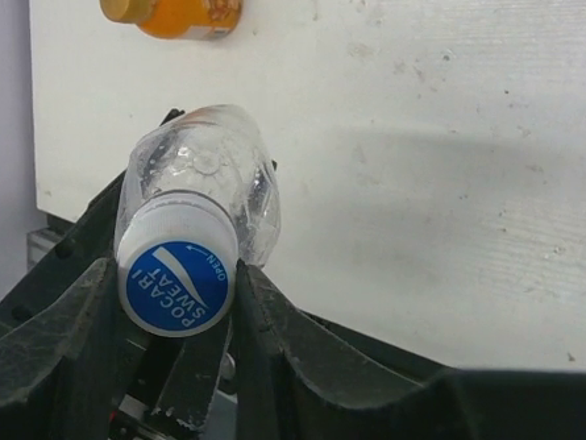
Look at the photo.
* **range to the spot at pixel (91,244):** 0.232 m
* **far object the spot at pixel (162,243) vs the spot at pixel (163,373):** the spot at pixel (163,373)
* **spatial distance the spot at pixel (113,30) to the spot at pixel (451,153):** 0.379 m
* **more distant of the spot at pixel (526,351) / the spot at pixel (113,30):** the spot at pixel (113,30)
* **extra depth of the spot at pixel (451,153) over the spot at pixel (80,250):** 0.195 m
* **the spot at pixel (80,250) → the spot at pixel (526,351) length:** 0.321 m
